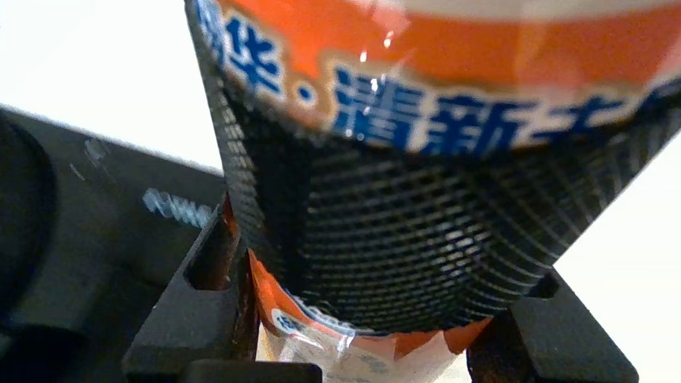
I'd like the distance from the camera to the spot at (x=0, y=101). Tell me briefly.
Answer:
Close to 215 millimeters.
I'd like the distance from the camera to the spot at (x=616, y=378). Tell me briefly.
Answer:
Close to 74 millimeters.
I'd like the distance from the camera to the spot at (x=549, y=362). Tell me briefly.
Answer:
Close to 76 millimeters.
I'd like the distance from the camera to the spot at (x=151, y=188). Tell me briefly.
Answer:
Close to 191 millimeters.
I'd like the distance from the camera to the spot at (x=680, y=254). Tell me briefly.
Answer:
Close to 191 millimeters.
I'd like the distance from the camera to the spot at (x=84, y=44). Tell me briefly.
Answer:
Close to 238 millimeters.
